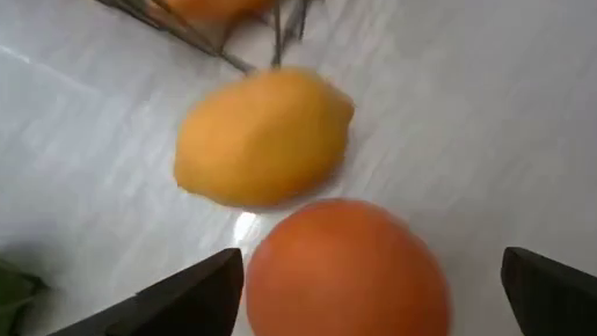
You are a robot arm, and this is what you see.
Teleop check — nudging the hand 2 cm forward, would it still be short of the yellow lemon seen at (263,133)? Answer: yes
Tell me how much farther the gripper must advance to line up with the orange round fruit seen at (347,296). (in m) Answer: About 0.006 m, forward only.
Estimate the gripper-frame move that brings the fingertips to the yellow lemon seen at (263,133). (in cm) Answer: It's 3.8 cm left, 3.1 cm up and 4.4 cm forward.
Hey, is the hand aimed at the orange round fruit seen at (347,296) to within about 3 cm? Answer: yes
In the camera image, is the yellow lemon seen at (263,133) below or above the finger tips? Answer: In the camera image, the yellow lemon seen at (263,133) is above the finger tips.
